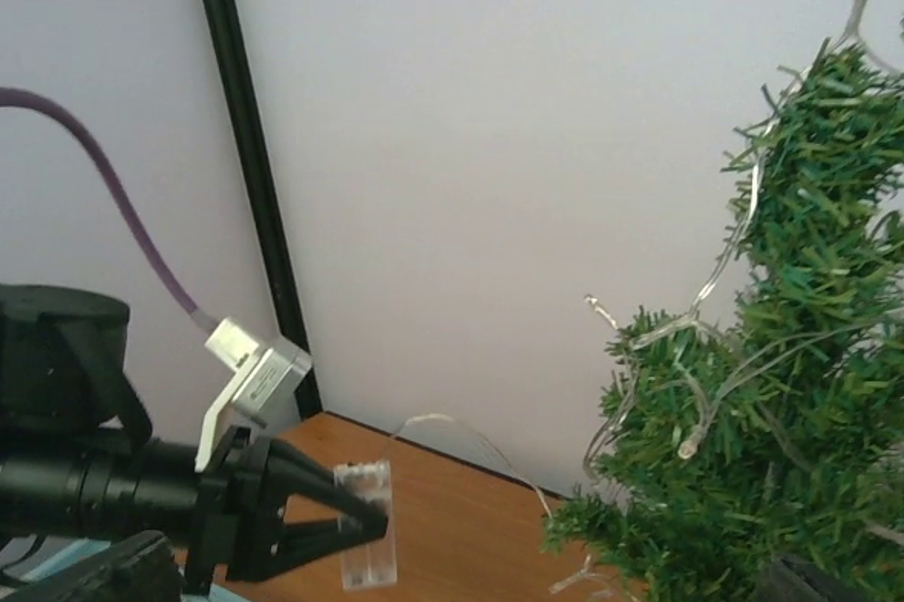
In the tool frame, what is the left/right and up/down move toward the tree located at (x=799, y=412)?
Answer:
It's 5.5 inches right and 2.4 inches down.
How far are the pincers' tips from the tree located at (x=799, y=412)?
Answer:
Close to 8.3 inches.
